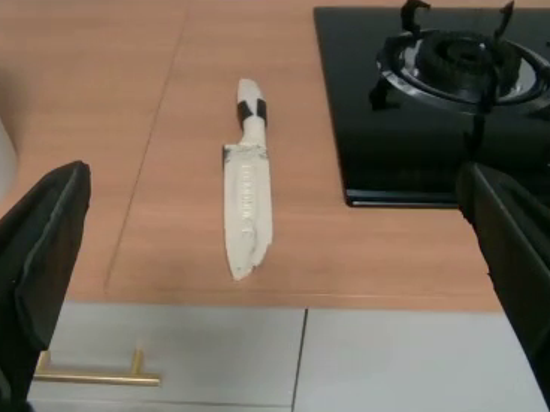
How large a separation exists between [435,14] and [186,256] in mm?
564

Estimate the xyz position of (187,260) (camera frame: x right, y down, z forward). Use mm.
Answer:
(-71, 44, 395)

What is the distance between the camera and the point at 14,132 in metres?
0.496

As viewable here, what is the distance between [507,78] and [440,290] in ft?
1.104

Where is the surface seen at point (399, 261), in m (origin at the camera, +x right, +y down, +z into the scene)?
(0.100, 0.045, 0.408)

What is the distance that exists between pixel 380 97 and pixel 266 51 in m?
0.174

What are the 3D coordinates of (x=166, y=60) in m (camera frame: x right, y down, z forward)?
(-0.141, -0.189, 0.617)

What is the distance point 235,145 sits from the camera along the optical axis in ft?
1.582

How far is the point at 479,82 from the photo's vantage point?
1.936 ft

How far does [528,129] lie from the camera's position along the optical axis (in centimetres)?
53.7

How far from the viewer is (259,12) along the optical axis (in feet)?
2.411

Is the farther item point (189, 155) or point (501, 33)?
point (501, 33)

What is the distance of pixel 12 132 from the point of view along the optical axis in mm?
496

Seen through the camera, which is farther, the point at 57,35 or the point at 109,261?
the point at 57,35

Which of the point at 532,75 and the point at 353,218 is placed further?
the point at 532,75

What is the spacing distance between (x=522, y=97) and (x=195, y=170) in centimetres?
39.0

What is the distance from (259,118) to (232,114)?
43mm

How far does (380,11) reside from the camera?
0.742m

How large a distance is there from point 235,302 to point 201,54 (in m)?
0.383

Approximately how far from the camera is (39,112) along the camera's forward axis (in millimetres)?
522

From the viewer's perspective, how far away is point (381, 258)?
0.409 meters
